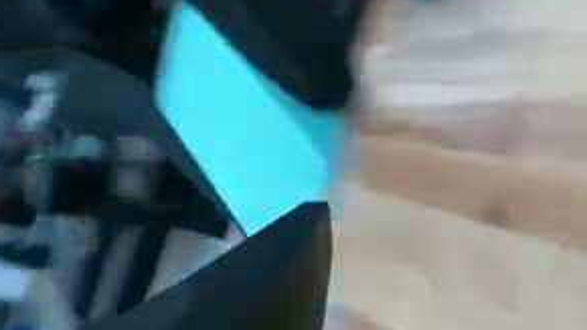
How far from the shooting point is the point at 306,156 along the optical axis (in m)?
0.125

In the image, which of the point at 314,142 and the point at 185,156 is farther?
the point at 185,156

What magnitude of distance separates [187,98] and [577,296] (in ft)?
0.803

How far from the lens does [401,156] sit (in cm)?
51.5

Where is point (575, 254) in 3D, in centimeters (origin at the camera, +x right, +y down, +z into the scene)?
(14.6, 4.7, 32.4)

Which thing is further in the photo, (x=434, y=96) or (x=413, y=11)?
(x=413, y=11)

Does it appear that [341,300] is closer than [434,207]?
No

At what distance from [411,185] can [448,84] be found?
81 mm

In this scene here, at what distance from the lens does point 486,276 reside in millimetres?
384

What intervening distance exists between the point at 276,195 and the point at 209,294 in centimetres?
6.0

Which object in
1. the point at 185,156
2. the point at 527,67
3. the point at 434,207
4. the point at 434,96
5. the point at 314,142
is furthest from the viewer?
the point at 434,96

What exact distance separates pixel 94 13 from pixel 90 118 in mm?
29

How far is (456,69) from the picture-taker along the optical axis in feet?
1.562

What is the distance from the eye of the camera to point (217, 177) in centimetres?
15.1

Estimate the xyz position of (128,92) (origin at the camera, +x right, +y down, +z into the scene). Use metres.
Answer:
(-0.042, -0.019, 0.180)

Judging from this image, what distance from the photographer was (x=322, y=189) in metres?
0.124

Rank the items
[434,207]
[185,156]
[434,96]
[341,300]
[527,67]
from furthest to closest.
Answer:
[341,300] → [434,96] → [434,207] → [527,67] → [185,156]

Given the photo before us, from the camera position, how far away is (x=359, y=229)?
0.545 meters

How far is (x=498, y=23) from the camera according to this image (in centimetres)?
44.2

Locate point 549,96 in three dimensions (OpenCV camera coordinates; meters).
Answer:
(0.153, -0.041, 0.373)

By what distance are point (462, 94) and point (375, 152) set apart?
0.117 meters

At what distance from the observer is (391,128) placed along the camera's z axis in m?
0.542

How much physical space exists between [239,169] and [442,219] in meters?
0.321
